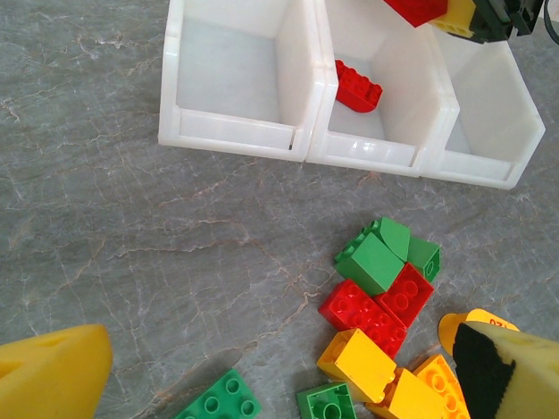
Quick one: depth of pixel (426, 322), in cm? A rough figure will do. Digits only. 31
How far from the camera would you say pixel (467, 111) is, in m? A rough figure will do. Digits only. 0.43
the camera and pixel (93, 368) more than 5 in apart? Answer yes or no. no
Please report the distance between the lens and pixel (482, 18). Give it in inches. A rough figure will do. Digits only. 11
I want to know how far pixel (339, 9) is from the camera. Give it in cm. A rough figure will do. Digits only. 36
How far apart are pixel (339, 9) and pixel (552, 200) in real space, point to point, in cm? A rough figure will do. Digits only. 35
